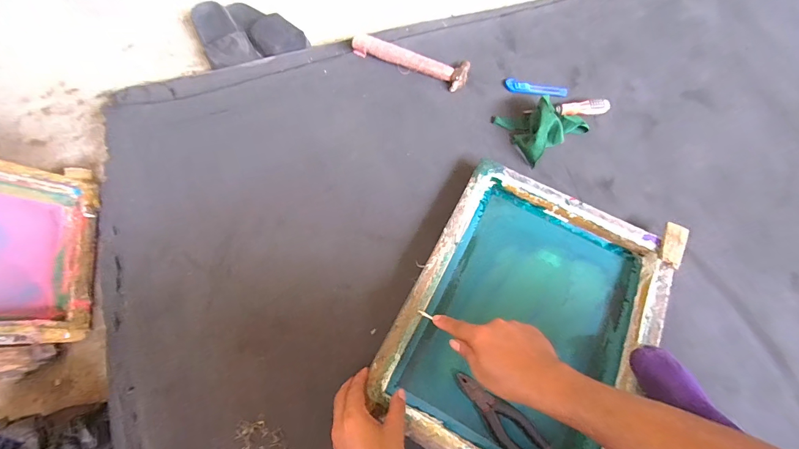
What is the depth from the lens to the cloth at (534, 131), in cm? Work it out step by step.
Edge pixels: (523, 157), (583, 118)
Real size across the line of sight ≈ 14.5 cm
Size in the image = √((583 − 523)² + (157 − 118)²) = 72 px
Focal length ≈ 350 px
Distance = focal length × real size / size in the image = 350 × 14.5 / 72 = 70.5 cm
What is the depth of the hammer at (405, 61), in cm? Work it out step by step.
Edge pixels: (351, 47), (467, 78)
Real size across the line of sight ≈ 26.7 cm
Size in the image = √((467 − 351)² + (78 − 47)²) = 120 px
Distance = focal length × real size / size in the image = 350 × 26.7 / 120 = 77.9 cm
